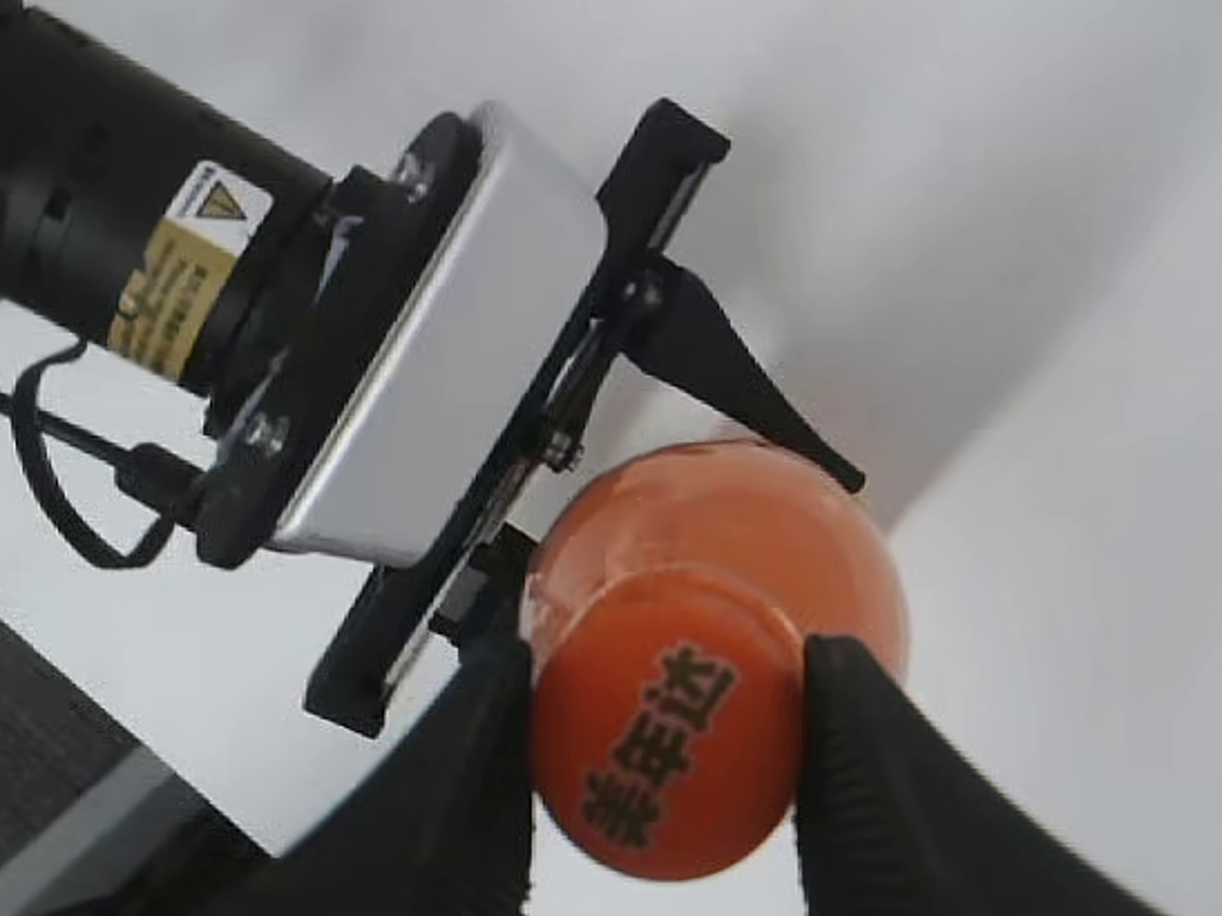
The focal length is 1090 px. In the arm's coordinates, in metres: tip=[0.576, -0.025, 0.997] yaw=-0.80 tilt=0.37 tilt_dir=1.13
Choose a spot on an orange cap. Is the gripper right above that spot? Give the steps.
Orange cap: pixel (666, 749)
Where the gripper would land: (671, 725)
Offset right in the picture ≈ 0.001 m
Offset up in the picture ≈ 0.001 m
Picture right, in the arm's axes = (cos(yaw), sin(yaw)) = (cos(-0.80), sin(-0.80)) = (0.697, -0.717)
Picture up, in the arm's axes = (-sin(yaw), cos(yaw)) = (0.717, 0.697)
Move = offset right * picture right + offset up * picture up = 0.001 * (0.697, -0.717) + 0.001 * (0.717, 0.697) = (0.001, 0.000) m
Goal = tip + move = (0.576, -0.025) + (0.001, 0.000) = (0.577, -0.025) m
Distance to move = sqrt(0.001^2 + 0.000^2) = 0.001 m
Lined up (within 0.02 m)? 0.001 < 0.02, so yes
